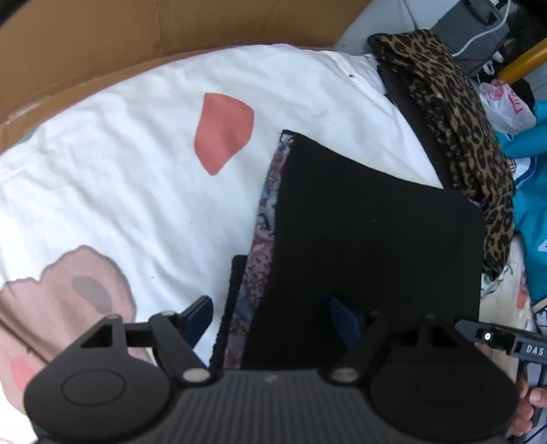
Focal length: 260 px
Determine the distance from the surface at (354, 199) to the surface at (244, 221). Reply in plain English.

Approximately 3.4 in.

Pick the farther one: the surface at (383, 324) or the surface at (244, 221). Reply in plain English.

It's the surface at (244, 221).

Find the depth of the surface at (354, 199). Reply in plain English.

The depth is 7.5 in.

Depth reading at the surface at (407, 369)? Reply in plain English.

It's 2.2 in away.

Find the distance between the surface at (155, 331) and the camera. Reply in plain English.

3.2 in from the camera.

